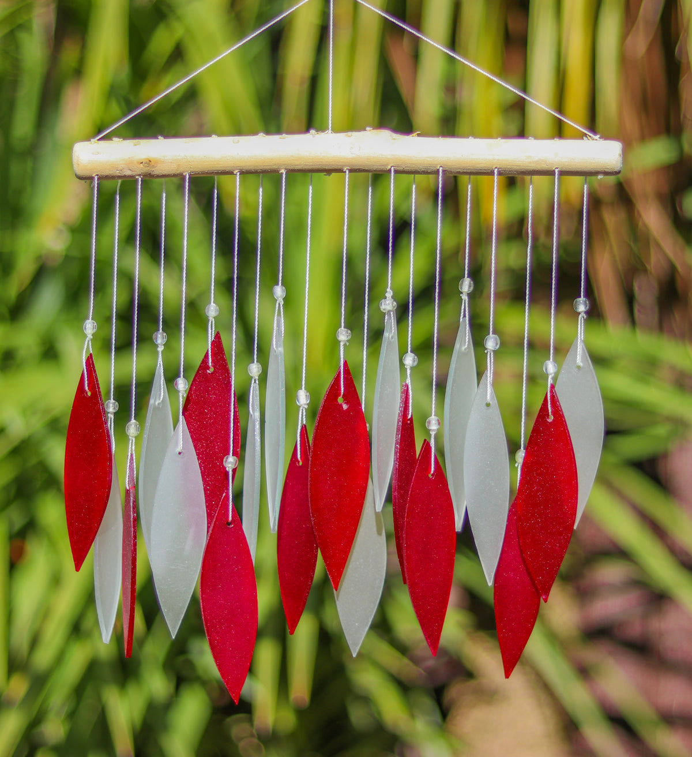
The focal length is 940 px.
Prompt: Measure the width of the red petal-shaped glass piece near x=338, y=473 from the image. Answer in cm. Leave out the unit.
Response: 2.6

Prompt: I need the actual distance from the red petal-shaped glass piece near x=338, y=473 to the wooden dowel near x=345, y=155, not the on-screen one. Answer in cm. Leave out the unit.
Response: 14.5

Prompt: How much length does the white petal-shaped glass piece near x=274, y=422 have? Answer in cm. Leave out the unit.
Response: 10.2

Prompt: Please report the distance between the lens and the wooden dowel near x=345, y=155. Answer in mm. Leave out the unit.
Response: 429

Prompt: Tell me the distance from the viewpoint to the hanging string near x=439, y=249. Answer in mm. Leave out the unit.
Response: 436

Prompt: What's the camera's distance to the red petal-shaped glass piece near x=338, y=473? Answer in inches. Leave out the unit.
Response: 16.8

